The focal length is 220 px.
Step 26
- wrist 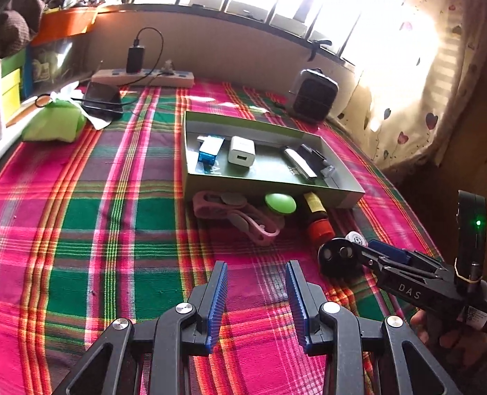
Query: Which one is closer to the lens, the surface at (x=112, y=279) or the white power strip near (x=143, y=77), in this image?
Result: The surface at (x=112, y=279)
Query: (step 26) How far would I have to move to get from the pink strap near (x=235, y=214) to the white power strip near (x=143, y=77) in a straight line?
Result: 41.5 centimeters
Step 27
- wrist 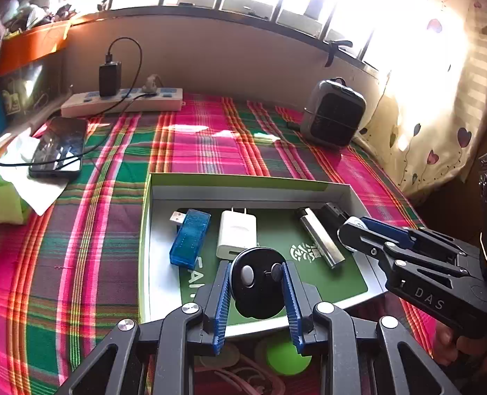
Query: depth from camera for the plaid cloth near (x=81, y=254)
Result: 14.6 centimeters
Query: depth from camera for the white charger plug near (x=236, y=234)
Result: 17.8 centimeters
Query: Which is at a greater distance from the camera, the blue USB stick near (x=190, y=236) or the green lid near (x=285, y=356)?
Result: The blue USB stick
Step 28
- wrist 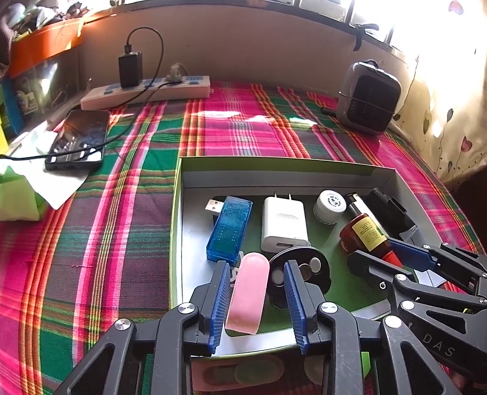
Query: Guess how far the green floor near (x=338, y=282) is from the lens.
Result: 14.4 centimeters
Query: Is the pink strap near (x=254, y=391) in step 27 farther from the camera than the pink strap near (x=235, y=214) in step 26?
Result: No
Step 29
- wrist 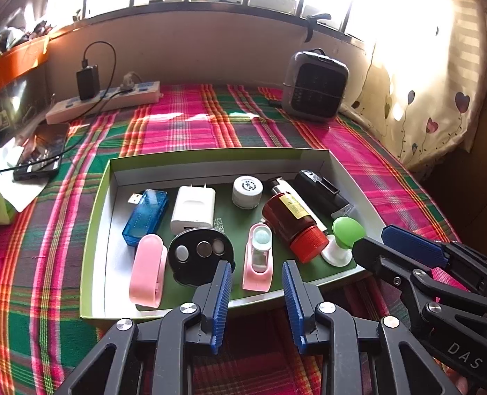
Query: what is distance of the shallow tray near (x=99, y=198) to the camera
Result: 14.4 centimeters
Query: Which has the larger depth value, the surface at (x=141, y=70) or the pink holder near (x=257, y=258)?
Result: The surface at (x=141, y=70)
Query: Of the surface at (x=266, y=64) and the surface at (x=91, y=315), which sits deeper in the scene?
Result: The surface at (x=266, y=64)
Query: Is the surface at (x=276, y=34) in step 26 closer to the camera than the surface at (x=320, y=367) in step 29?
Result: No
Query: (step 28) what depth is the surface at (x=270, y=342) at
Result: 11.0 centimeters
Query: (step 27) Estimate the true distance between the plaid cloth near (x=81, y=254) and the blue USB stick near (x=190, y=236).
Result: 10.5 centimeters
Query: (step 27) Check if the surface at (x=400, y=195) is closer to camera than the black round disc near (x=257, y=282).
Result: No
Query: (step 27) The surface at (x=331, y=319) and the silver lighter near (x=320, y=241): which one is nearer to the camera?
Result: The surface at (x=331, y=319)
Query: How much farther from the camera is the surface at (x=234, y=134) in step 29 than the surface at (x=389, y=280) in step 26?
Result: 16.5 centimeters
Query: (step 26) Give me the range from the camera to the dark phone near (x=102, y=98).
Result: 28.0 centimeters
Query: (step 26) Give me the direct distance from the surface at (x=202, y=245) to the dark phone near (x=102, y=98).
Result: 31.2 centimeters
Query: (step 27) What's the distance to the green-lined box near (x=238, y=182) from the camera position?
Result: 21.7 centimeters
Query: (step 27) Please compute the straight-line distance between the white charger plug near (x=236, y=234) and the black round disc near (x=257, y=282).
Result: 7.2 centimeters
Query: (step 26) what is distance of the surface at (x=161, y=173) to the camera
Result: 22.6 centimeters
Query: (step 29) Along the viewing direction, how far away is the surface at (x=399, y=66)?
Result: 40.5 centimeters
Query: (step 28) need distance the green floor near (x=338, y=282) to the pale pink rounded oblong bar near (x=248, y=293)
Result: 7.9 centimeters
